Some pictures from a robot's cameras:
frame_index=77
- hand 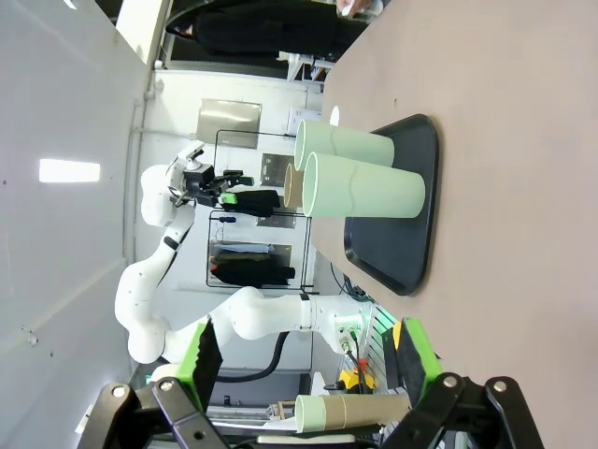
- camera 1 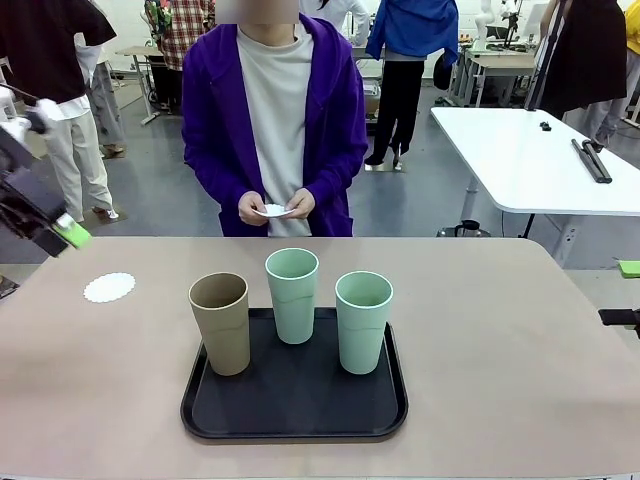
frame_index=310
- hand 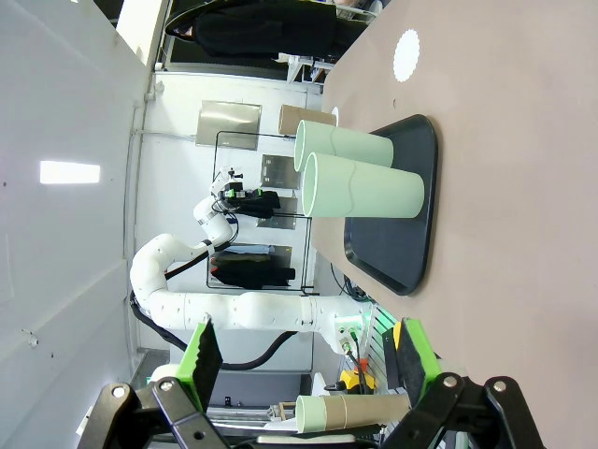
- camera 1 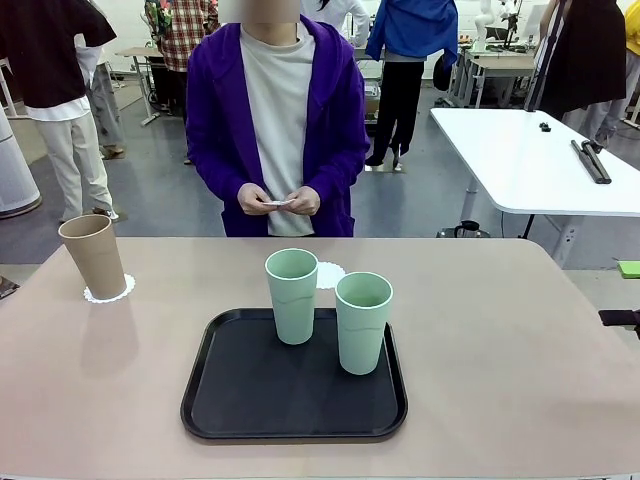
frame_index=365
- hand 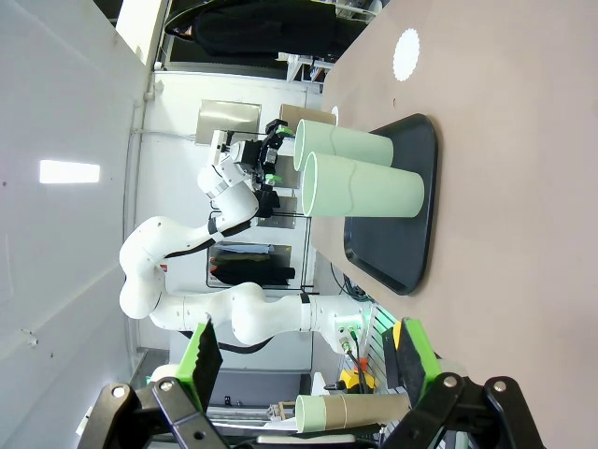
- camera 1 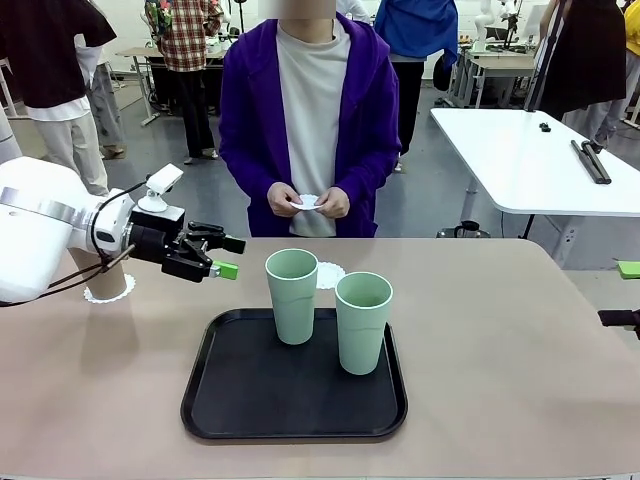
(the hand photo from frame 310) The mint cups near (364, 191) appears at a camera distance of 1.4 ft.
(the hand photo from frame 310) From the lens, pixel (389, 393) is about 2.6 ft away.
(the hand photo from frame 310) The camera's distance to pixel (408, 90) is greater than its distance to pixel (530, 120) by 0.8 ft.
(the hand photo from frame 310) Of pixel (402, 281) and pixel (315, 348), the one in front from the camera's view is pixel (402, 281).
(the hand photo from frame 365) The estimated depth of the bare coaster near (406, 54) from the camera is 1.6 ft.
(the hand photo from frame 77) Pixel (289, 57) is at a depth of 9.9 ft.
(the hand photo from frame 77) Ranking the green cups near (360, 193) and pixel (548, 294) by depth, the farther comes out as the green cups near (360, 193).
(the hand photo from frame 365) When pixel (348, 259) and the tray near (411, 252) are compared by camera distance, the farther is pixel (348, 259).
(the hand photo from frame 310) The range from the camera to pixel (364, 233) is 2.2 ft.
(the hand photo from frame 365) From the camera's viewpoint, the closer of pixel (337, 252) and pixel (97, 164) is pixel (337, 252).
